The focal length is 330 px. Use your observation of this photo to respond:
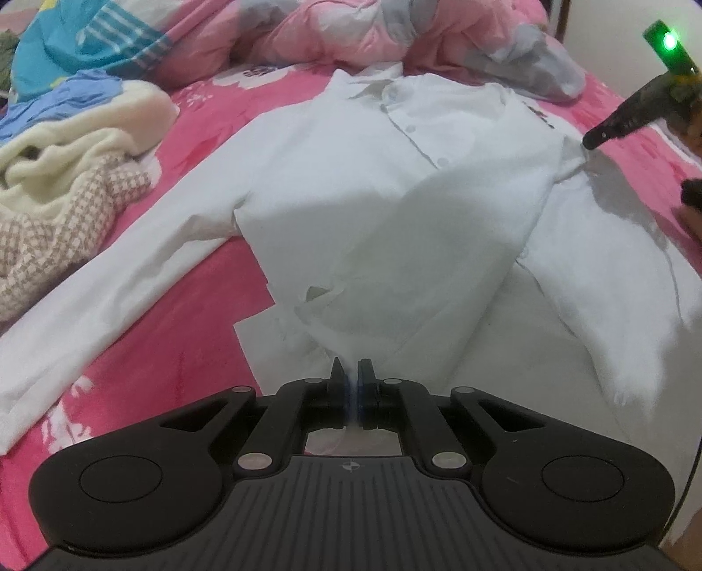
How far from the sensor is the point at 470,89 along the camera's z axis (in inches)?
15.16

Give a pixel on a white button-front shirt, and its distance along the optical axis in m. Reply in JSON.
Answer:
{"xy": [373, 197], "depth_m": 0.261}

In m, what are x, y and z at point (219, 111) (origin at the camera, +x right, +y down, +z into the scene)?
(-0.197, -0.263, 0.402)

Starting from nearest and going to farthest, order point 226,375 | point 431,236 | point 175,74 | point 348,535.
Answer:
point 348,535 → point 226,375 → point 431,236 → point 175,74

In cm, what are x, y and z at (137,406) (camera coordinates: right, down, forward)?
(-14.0, 7.7, 16.8)

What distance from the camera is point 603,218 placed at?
9.89 inches

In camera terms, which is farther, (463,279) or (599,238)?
(599,238)

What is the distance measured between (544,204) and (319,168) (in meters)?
0.214

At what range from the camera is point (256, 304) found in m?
0.212

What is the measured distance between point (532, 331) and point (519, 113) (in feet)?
1.120

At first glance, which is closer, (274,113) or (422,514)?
(422,514)

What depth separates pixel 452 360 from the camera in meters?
0.168

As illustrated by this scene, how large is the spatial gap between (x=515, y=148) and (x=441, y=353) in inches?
10.45

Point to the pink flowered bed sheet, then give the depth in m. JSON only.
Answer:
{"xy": [184, 351], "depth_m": 0.192}

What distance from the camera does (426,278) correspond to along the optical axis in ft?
0.639

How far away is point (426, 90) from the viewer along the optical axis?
0.372 meters

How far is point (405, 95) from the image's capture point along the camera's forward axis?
0.365 m

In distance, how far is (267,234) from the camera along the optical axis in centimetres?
23.7

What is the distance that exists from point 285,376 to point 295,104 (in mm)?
343
